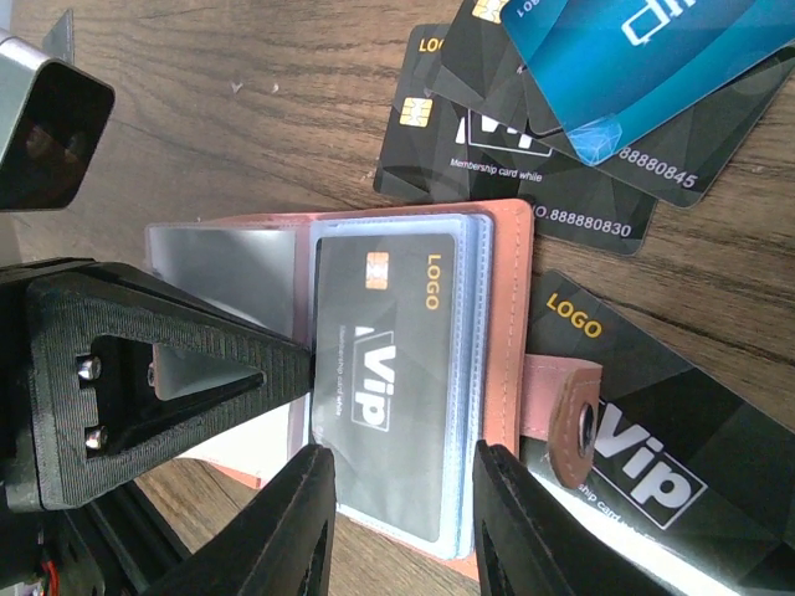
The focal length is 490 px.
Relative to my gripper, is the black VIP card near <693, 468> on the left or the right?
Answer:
right
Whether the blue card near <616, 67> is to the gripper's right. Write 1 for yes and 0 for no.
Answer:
1
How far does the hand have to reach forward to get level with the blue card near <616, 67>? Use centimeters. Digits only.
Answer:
5.5
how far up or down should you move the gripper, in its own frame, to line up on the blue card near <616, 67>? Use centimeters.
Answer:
7.3 up
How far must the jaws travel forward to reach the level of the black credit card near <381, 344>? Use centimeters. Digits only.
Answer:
5.2
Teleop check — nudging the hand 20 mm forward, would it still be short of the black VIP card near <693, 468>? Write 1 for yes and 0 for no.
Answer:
0
